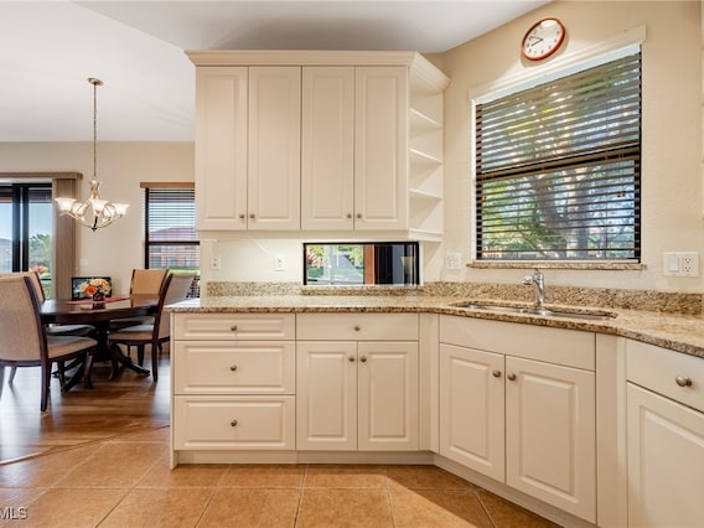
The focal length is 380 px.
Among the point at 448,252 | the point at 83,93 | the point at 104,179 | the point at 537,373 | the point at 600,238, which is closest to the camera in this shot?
the point at 537,373

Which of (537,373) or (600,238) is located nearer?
(537,373)

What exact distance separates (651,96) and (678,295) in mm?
955

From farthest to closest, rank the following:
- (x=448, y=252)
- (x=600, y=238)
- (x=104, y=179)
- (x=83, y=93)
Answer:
(x=104, y=179)
(x=83, y=93)
(x=448, y=252)
(x=600, y=238)

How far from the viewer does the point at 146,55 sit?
3051mm

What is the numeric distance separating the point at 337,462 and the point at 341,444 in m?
0.16

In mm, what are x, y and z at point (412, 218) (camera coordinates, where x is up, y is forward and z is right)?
(303, 2577, 398)

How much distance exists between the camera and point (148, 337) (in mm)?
3630

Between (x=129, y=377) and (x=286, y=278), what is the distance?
92.0 inches

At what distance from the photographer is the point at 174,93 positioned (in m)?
3.81

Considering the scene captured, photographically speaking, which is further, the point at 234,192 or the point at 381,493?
the point at 234,192

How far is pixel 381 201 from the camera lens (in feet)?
7.59

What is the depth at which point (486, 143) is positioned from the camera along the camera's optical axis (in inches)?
97.0

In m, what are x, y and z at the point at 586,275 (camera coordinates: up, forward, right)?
(-0.06, 2.08, 1.24)

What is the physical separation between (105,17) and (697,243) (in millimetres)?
3683

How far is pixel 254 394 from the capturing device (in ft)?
6.71

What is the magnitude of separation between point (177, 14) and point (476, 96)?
1.88 m

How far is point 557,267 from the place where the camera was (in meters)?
2.16

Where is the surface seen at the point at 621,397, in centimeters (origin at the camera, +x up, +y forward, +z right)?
(-49, 145, 99)

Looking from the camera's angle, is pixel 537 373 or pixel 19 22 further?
pixel 19 22

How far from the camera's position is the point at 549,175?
2.23 m

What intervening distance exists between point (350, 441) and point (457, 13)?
2.51m

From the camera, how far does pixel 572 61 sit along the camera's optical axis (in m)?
2.11
